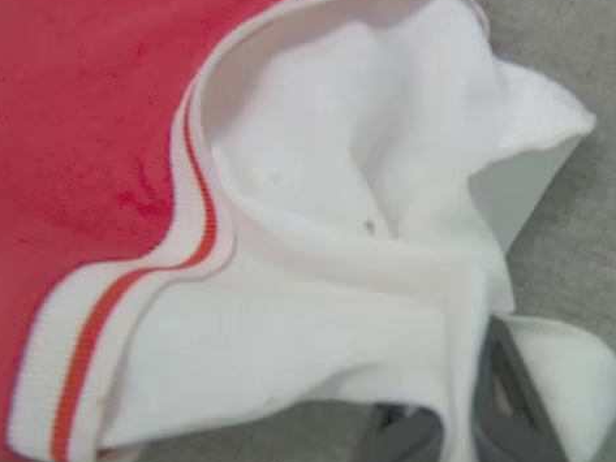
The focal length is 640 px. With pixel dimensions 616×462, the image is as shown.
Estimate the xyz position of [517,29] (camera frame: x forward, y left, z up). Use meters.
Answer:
(0.152, -0.051, 0.050)

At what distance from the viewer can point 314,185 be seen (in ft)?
0.429

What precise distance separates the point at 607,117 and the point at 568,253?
35 millimetres

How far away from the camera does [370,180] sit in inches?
5.15

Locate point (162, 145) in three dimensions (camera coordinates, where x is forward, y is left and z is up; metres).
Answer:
(0.158, 0.032, 0.019)

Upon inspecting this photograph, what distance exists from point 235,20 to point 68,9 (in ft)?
0.167

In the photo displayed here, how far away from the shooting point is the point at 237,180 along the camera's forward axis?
140mm

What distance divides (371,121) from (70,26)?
9.3 cm

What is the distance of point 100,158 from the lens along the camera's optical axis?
163mm

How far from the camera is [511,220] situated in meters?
0.126

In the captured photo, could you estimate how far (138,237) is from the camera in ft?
0.492

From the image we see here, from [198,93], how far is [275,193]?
0.104 feet

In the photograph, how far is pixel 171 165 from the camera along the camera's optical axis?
0.153 meters

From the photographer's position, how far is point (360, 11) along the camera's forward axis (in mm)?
151

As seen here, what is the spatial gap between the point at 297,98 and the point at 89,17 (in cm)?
7.3

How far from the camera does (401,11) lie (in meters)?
0.148

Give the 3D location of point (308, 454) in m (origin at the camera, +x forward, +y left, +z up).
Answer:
(0.130, 0.000, -0.046)

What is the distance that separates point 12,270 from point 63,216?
2.1 cm
